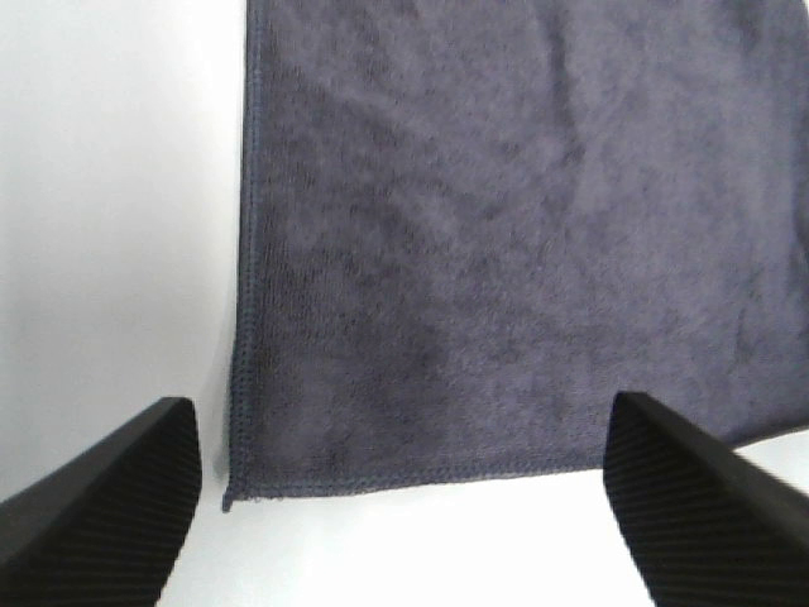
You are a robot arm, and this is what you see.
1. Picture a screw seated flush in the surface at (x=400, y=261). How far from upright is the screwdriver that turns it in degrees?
About 2°
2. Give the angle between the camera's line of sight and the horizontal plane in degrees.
About 60°
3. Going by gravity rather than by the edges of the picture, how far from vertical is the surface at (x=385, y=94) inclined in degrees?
About 90°
